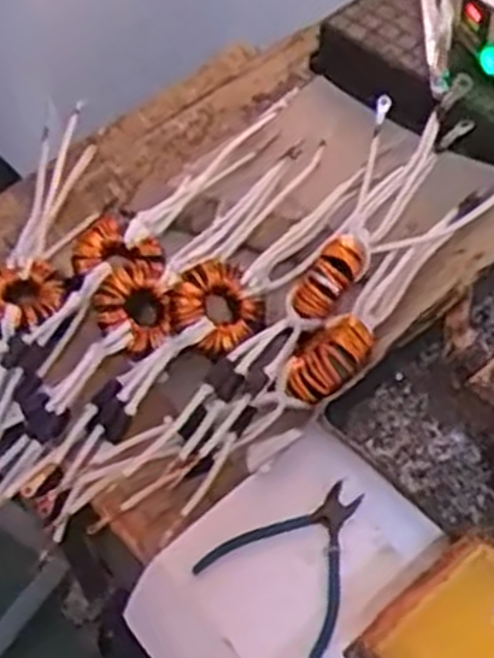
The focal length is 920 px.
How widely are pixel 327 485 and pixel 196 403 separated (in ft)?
0.442

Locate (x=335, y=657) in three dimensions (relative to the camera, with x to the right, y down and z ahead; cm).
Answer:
(6.7, 24.8, 68.7)

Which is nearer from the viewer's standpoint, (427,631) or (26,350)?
(427,631)

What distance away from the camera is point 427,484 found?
773 mm

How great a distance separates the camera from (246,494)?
0.785 metres

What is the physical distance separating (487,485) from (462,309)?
0.170 m

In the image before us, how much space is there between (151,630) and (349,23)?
0.766 m

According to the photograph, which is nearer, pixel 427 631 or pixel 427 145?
pixel 427 631

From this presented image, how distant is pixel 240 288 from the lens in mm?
890

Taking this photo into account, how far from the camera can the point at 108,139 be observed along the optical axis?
3.613 feet

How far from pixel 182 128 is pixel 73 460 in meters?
0.467

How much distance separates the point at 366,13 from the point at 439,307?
1.593 feet

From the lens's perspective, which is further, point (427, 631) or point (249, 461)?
point (249, 461)

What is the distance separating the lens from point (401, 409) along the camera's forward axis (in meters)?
0.824

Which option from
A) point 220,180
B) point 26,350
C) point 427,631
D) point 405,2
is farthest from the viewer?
point 405,2

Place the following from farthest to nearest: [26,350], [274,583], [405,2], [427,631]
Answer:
1. [405,2]
2. [26,350]
3. [274,583]
4. [427,631]

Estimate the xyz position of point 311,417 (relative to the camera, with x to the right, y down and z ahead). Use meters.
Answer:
(0.057, 0.078, 0.810)

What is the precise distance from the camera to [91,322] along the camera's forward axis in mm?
905

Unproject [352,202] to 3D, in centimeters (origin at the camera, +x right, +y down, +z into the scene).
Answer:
(10.8, -13.0, 95.3)

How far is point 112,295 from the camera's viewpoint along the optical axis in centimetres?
88.8

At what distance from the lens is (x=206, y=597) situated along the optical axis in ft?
2.398

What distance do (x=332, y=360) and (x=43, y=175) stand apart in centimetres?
44.7

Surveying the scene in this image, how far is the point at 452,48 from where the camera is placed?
1.065 metres
